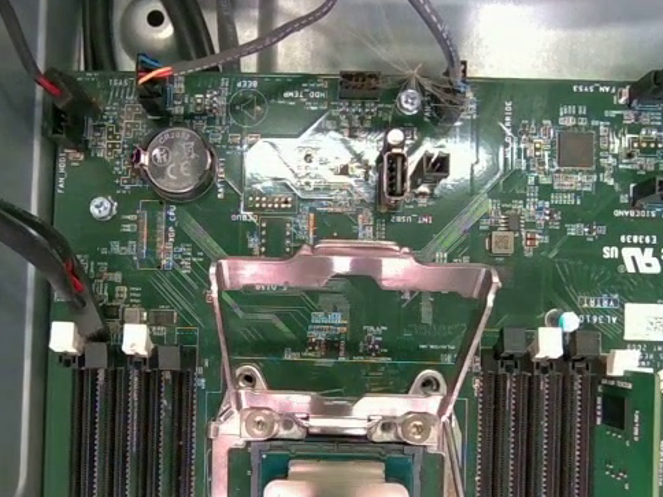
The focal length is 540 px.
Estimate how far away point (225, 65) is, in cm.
17.0
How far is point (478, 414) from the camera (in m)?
0.163
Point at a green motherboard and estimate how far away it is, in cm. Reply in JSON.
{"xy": [596, 470], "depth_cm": 15.8}
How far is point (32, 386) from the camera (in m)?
0.161
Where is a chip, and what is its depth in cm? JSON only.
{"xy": [574, 144], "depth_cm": 16.6}
